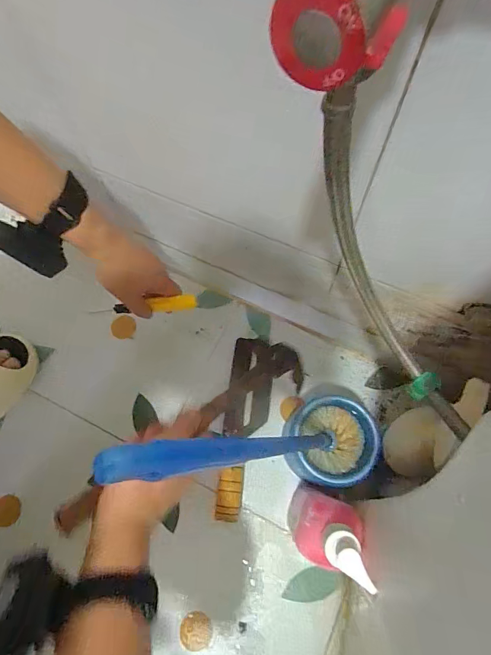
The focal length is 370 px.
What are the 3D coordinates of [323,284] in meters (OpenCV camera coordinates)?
(0.095, -0.052, 0.447)

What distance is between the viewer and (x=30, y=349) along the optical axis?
1.819 feet

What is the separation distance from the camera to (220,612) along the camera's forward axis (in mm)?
462

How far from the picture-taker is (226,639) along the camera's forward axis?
45.3cm

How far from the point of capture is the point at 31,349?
55.5 cm

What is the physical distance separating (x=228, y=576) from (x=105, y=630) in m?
0.29

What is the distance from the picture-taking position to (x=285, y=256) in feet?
1.40

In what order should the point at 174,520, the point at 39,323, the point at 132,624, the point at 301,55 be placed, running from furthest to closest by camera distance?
the point at 39,323 > the point at 174,520 > the point at 132,624 > the point at 301,55

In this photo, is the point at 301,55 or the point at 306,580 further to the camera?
the point at 306,580

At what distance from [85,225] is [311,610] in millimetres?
518

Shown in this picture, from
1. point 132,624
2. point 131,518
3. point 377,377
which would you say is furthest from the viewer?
point 377,377

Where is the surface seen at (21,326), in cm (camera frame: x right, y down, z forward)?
(-38.5, -0.3, 63.2)

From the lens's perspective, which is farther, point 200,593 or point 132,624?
point 200,593

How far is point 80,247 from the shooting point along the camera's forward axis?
379mm

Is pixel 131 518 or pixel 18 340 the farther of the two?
pixel 18 340

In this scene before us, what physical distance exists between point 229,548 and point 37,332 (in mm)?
470

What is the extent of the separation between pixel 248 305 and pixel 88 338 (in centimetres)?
30.0

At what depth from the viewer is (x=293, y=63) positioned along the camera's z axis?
10.5 cm

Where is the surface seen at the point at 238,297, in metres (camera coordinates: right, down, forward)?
(-0.011, -0.048, 0.592)

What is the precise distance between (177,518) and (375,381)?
0.34 m

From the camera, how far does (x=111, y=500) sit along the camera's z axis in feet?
0.94

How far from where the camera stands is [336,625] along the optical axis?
1.473 feet

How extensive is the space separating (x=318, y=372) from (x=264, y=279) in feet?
0.55
